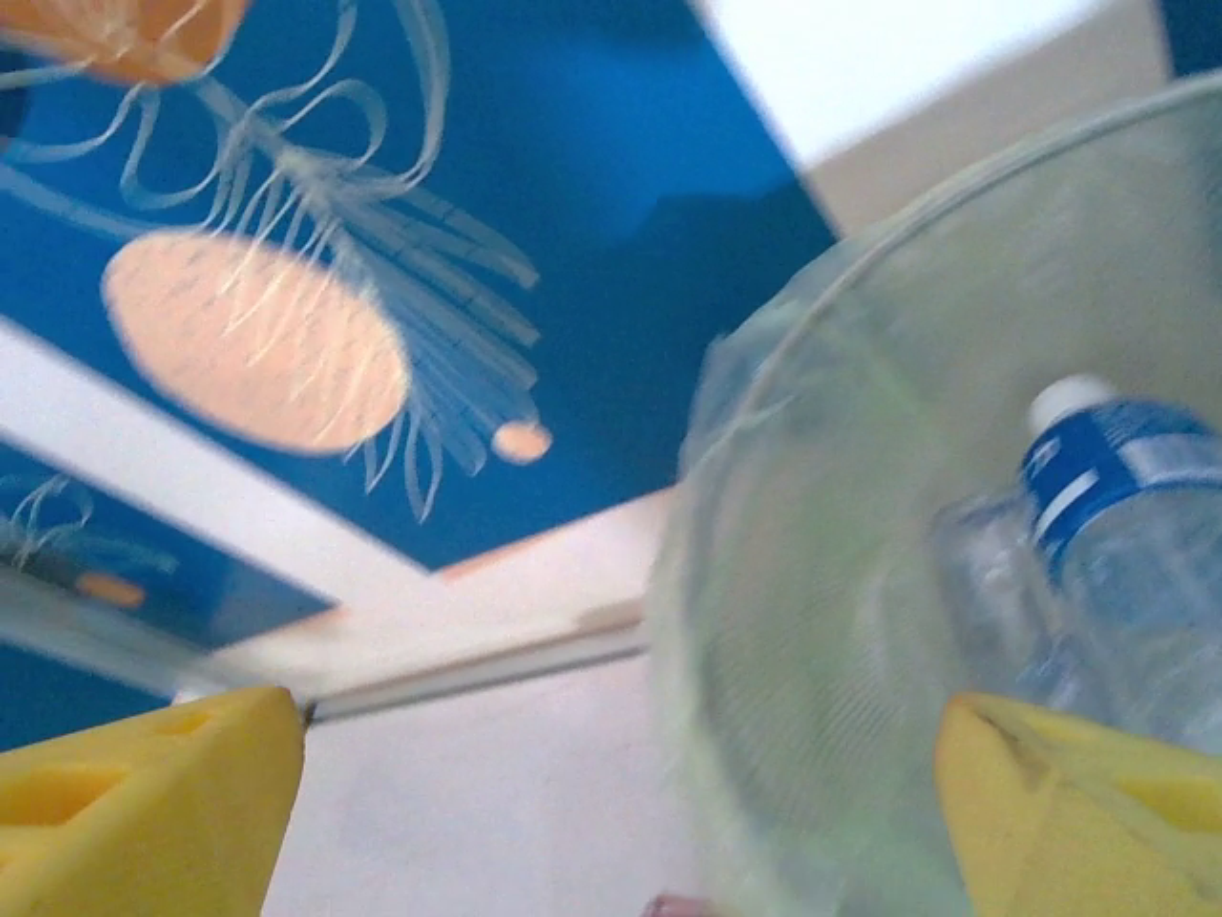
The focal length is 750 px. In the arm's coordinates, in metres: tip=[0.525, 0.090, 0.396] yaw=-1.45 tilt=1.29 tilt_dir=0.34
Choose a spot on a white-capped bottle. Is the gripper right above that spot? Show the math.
White-capped bottle: at (1121, 472)
Going straight down, the gripper lands at: (924, 899)
Gap right in the picture ≈ 0.076 m
Gap up in the picture ≈ 0.120 m
Picture right, in the arm's axes = (cos(yaw), sin(yaw)) = (cos(-1.45), sin(-1.45)) = (0.121, -0.993)
Picture up, in the arm's axes = (-sin(yaw), cos(yaw)) = (0.993, 0.121)
Move = gap right · picture right + gap up · picture up = 0.076 · (0.121, -0.993) + 0.120 · (0.993, 0.121) = (0.128, -0.061) m
New position = tip + move = (0.525, 0.090) + (0.128, -0.061) = (0.653, 0.029) m
Distance to move = √(0.128² + (-0.061)²) = 0.142 m
Lined up (within 0.02 m)? 0.142 ≥ 0.02, so no
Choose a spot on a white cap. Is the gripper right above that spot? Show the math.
White cap: at (1075, 392)
Going straight down, the gripper lands at: (924, 899)
Gap right in the picture ≈ 0.080 m
Gap up in the picture ≈ 0.177 m
Picture right, in the arm's axes = (cos(yaw), sin(yaw)) = (cos(-1.45), sin(-1.45)) = (0.121, -0.993)
Picture up, in the arm's axes = (-sin(yaw), cos(yaw)) = (0.993, 0.121)
Move = gap right · picture right + gap up · picture up = 0.080 · (0.121, -0.993) + 0.177 · (0.993, 0.121) = (0.185, -0.058) m
New position = tip + move = (0.525, 0.090) + (0.185, -0.058) = (0.710, 0.032) m
Distance to move = √(0.185² + (-0.058)²) = 0.194 m
Lined up (within 0.02 m)? 0.194 ≥ 0.02, so no
